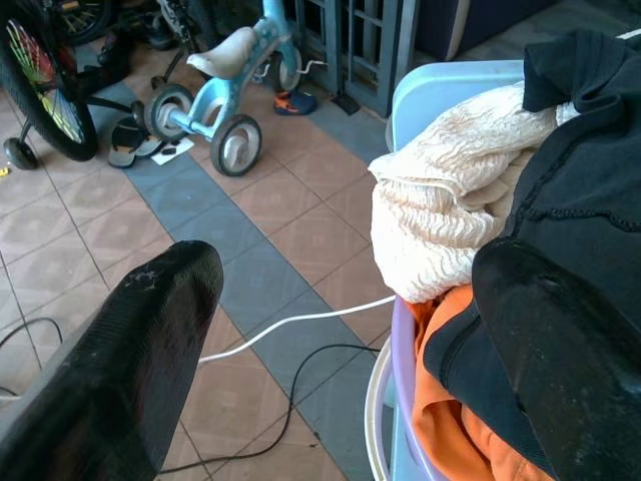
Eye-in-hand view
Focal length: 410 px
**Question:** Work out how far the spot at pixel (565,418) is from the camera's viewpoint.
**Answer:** ~6.8cm

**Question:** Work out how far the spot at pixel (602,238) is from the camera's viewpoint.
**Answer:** ~16.3cm

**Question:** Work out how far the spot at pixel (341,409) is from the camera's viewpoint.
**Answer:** ~80.3cm

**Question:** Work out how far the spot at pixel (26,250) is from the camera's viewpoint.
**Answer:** ~105.2cm

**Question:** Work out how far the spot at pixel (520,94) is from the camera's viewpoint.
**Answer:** ~27.7cm

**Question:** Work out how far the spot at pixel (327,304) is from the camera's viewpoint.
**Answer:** ~92.7cm

